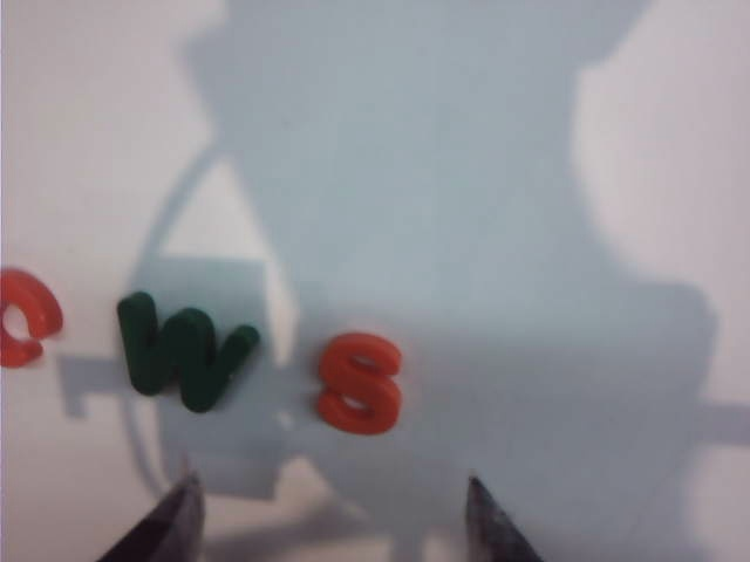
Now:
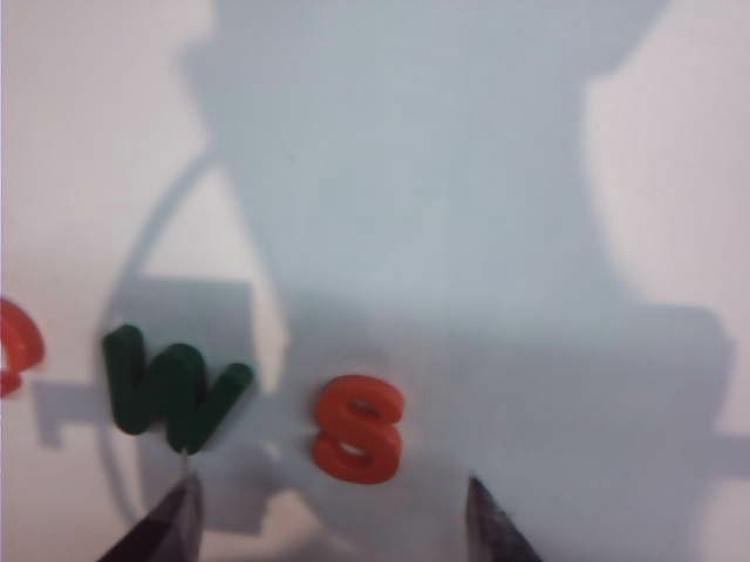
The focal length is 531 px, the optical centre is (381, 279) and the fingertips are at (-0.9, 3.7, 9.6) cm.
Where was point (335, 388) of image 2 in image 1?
[337, 344]
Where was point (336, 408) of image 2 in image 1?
[338, 362]
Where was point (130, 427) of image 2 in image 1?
[146, 389]
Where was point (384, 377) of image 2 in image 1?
[383, 335]
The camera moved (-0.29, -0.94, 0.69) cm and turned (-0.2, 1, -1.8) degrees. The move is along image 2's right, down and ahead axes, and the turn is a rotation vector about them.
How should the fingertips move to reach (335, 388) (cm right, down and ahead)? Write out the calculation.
Match in image 1: (337, 344)
Lens distortion: small
Without the rotation = (337, 344) rotated by (0.2, -1, 1.8) degrees = (326, 341)
Parallax in y = 341 − 388 = -47 px
Pixels from centre = 341 − 279 = 62 px
Depth = (focal length × move down − pixels from centre × move ahead) ÷ parallax = (531 × (-0.94) − 62 × 0.69) ÷ (-47) = (-499.14 − 42.78) ÷ (-47) = -541.92 ÷ (-47) = 11.5 cm
Right of the camera = (x − centre x) × depth ÷ focal length = (335 − 381) × 11.5 ÷ 531 = -1.0 cm
Down from the camera = (y − centre y) × depth ÷ focal length = (388 − 279) × 11.5 ÷ 531 = 2.4 cm
From the fingertips = (right, down, depth) − fingertips = (-1.0, 2.4, 11.5) − (-0.9, 3.7, 9.6) = (-0.1, -1.3, 1.9) cm
Between the fingers? no
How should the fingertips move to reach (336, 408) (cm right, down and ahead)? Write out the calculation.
Match in image 1: (338, 362)
Lens distortion: small
Without the rotation = (338, 362) rotated by (0.2, -1, 1.8) degrees = (326, 359)
Parallax in y = 359 − 408 = -49 px
Pixels from centre = 359 − 279 = 80 px
Depth = (focal length × move down − pixels from centre × move ahead) ÷ parallax = (531 × (-0.94) − 80 × 0.69) ÷ (-49) = (-499.14 − 55.2) ÷ (-49) = -554.34 ÷ (-49) = 11.3 cm
Right of the camera = (x − centre x) × depth ÷ focal length = (336 − 381) × 11.3 ÷ 531 = -1.0 cm
Down from the camera = (y − centre y) × depth ÷ focal length = (408 − 279) × 11.3 ÷ 531 = 2.7 cm
From the fingertips = (right, down, depth) − fingertips = (-1.0, 2.7, 11.3) − (-0.9, 3.7, 9.6) = (-0.1, -1.0, 1.7) cm
Between the fingers? no
